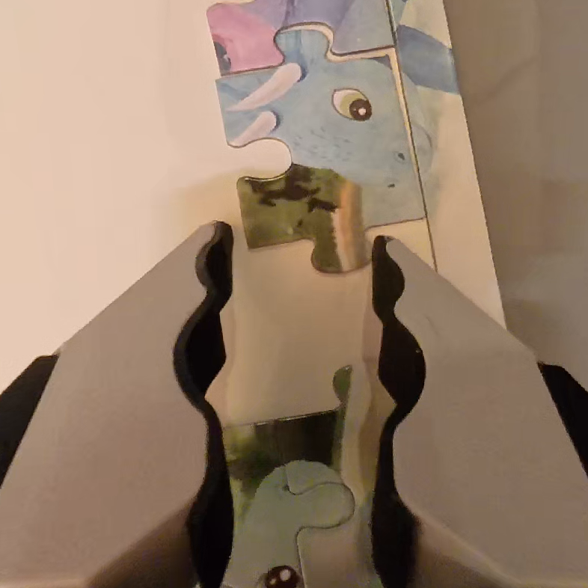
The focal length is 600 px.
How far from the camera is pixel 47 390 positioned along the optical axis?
90 mm

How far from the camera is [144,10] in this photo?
0.524 feet

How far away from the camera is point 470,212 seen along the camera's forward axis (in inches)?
6.28

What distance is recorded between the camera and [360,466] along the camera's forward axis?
150mm

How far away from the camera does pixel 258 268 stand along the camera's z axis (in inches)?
6.07

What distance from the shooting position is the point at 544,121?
0.164 metres

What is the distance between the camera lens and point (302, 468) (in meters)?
0.149
